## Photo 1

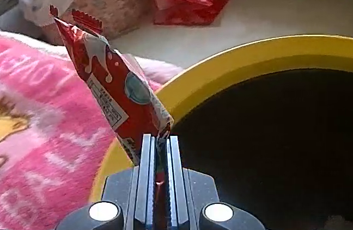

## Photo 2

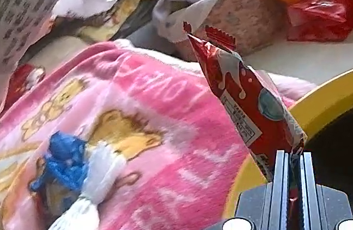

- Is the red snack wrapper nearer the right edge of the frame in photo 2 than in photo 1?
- Yes.
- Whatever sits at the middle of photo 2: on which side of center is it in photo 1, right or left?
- Left.
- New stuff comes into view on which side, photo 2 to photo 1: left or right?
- Right.
